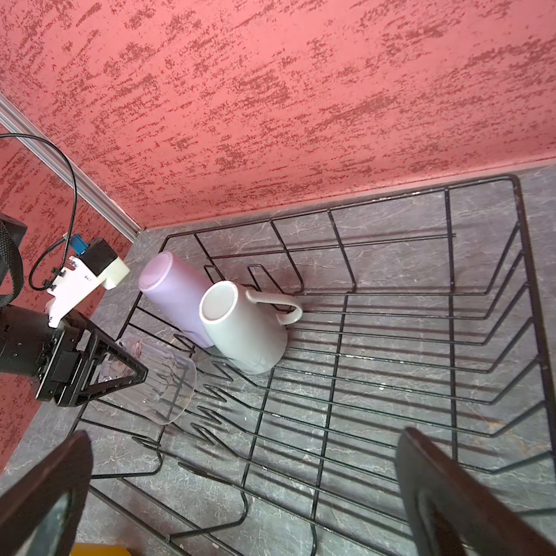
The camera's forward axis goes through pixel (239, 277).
> Quick one: the mug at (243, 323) relative to the gripper fingertips, in mm, axes x right, y down, z forward?
3, 1, 245
> Suppose the fingertips of the gripper sit at the origin. Along the camera axes, x right, y down, z forward, where is the lilac tumbler, in mm?
-82, -34, 301
